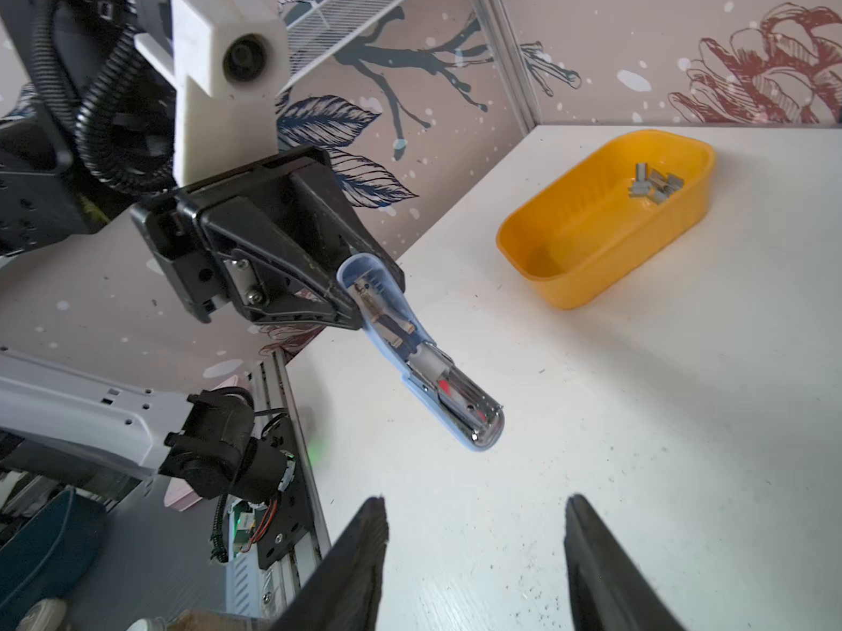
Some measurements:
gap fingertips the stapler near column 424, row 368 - 3.8 in
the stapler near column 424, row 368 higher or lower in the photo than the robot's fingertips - higher
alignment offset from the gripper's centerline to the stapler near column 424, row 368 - left by 0.9 in, then down by 0.9 in
